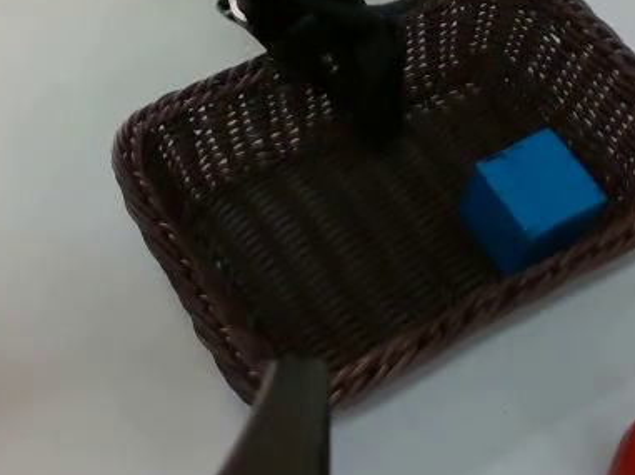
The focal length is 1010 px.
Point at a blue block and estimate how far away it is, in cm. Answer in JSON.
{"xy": [532, 199], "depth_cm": 52.2}
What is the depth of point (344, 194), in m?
0.583
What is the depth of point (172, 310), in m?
0.544
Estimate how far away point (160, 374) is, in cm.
52.3
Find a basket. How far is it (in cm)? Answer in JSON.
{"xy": [169, 225], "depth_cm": 49.6}
